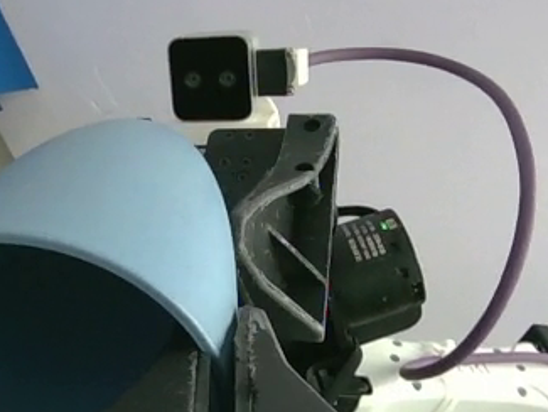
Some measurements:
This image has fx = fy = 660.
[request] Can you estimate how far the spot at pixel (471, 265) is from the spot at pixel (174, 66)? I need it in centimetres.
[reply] approx 58.5 cm
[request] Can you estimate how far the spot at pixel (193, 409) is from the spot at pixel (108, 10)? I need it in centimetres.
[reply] approx 79.2 cm
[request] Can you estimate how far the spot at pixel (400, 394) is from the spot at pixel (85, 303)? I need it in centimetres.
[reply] approx 29.1 cm
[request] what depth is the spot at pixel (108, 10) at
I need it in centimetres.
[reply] Its depth is about 80.7 cm.
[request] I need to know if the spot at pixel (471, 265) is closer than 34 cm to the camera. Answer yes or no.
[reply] No
